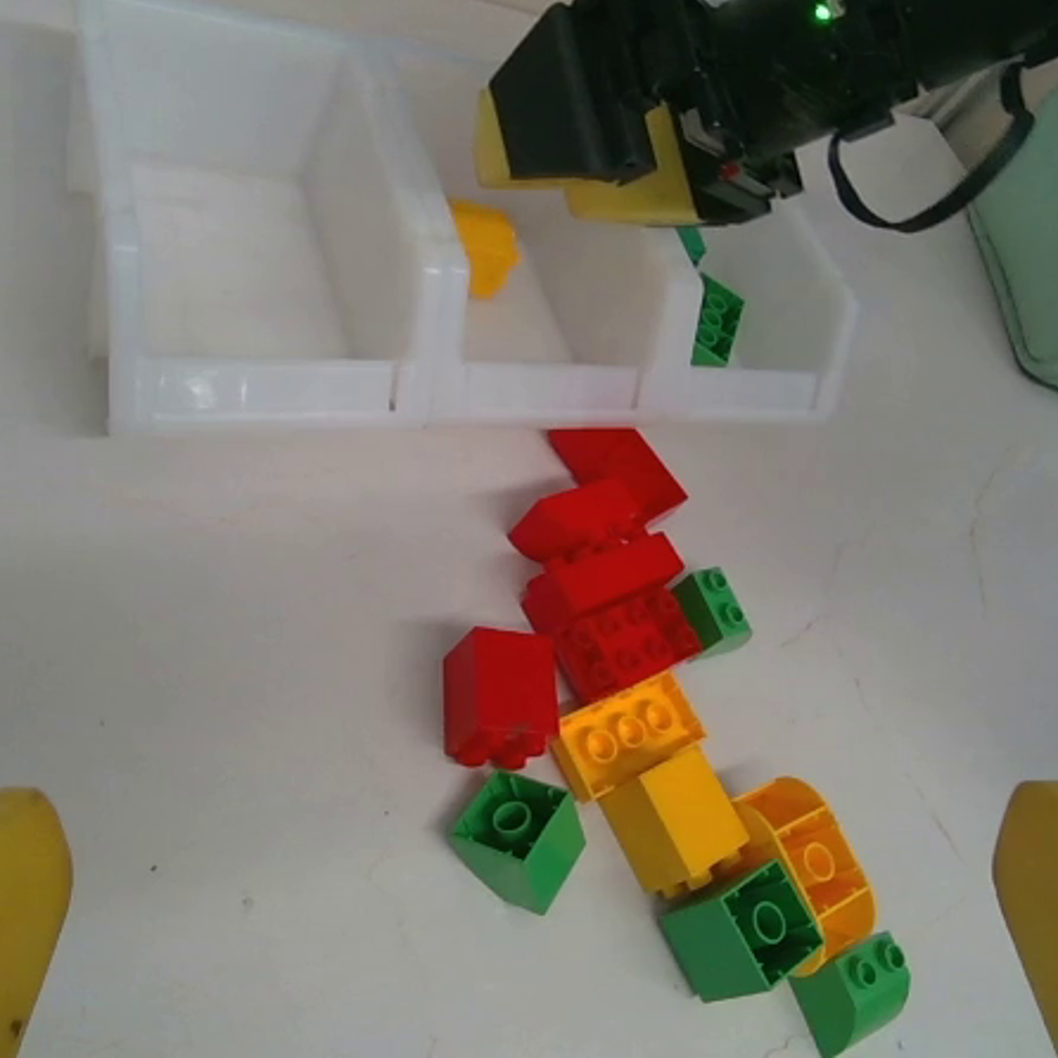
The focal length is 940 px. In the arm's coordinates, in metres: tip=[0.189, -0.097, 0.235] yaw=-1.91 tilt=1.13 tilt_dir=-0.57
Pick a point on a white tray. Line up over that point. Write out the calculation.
White tray: pixel (264, 394)
Spot straight below the gripper: (182, 1045)
Gap right in the picture ≈ -0.017 m (measured in the arm's xy plane; from this camera angle, the point appears right of the landing spot)
Gap up in the picture ≈ 0.204 m
Picture right, in the arm's axes = (cos(yaw), sin(yaw)) = (cos(-1.91), sin(-1.91)) = (-0.333, -0.943)
Picture up, in the arm's axes = (-sin(yaw), cos(yaw)) = (0.943, -0.333)
Move = gap right * picture right + gap up * picture up = -0.017 * (-0.333, -0.943) + 0.204 * (0.943, -0.333) = (0.198, -0.052) m
Goal = tip + move = (0.189, -0.097) + (0.198, -0.052) = (0.387, -0.149) m
Length of the move = sqrt(0.198^2 + (-0.052)^2) = 0.205 m
Lined up already (within 0.02 m)? 0.205 >= 0.02, so no
